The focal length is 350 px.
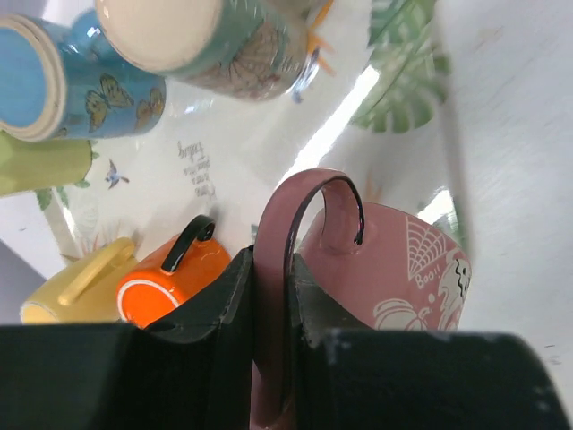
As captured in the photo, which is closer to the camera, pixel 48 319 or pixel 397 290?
pixel 397 290

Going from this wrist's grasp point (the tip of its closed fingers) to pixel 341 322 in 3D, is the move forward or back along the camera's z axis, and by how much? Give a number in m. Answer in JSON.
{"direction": "back", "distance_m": 0.072}

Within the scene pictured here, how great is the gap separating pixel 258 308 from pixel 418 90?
0.762ft

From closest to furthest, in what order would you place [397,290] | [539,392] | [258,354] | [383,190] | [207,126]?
[539,392] → [258,354] → [397,290] → [383,190] → [207,126]

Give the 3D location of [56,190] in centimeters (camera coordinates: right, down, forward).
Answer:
(-27.0, -3.4, 41.3)

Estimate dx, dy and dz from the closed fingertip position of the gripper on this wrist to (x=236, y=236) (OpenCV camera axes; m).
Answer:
(-0.044, 0.001, 0.211)

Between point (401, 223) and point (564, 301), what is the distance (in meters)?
0.239

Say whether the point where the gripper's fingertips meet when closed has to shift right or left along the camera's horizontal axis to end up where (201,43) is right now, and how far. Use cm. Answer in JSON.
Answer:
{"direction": "left", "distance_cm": 3.6}

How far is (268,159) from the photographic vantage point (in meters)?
0.326

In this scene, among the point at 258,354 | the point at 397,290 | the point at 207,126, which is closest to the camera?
the point at 258,354

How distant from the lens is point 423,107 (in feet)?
0.917

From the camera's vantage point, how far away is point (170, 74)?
186 millimetres

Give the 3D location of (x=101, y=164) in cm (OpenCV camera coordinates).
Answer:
(-19.9, -5.9, 38.1)

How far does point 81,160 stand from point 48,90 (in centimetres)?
15.2

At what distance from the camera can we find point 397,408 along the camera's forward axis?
2.9 cm

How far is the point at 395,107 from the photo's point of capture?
11.20 inches

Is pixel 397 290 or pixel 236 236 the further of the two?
pixel 236 236

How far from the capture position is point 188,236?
1.024 ft

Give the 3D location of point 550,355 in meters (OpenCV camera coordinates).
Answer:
(0.239, 0.122, 0.313)

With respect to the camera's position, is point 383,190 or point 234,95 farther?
point 383,190

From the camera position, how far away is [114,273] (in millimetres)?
379

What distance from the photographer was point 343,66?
0.286m

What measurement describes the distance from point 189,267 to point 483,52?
0.969 ft

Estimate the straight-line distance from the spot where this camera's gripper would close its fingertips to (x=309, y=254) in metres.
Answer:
0.019

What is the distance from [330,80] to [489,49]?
0.389 feet

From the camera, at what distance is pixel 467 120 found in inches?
10.86

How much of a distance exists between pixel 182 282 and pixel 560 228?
31.5cm
